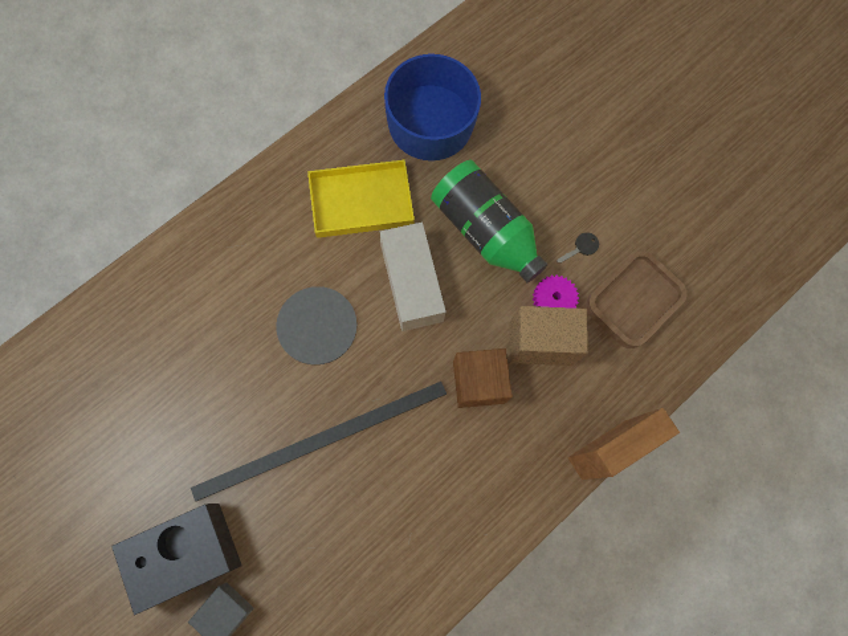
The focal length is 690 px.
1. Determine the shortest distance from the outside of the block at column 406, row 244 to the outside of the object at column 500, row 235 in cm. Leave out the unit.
2.9
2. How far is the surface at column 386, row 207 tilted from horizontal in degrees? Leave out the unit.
0
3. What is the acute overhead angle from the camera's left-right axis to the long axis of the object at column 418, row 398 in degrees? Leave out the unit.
23
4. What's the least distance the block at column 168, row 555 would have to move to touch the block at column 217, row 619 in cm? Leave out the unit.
0.8
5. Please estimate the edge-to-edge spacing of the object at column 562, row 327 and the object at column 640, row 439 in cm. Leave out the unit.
7.8
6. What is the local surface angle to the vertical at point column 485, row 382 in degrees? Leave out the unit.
90
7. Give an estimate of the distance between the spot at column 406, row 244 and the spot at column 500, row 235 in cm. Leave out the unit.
10.0
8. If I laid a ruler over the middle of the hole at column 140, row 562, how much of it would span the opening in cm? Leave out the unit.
1.0
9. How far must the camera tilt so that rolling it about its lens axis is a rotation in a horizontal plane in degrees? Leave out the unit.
15
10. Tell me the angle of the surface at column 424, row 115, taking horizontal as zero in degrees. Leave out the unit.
0
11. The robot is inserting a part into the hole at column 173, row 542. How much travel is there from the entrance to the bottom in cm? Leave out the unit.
2.4
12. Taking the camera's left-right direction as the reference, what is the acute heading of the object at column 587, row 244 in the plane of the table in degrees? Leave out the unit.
49
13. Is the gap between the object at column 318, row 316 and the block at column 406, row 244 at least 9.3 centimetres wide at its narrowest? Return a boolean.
False
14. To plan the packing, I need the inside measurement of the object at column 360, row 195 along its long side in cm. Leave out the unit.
10.7
